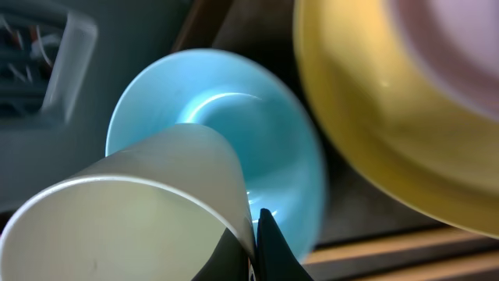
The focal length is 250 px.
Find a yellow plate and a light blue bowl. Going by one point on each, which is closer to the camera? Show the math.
Yellow plate: at (416, 144), depth ≈ 12.6 cm
Light blue bowl: at (205, 87), depth ≈ 14.7 cm
Compare the depths: 12.6 < 14.7
Closer: yellow plate
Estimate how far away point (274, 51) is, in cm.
14.7
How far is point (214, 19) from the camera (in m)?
0.156
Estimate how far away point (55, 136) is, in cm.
14.1
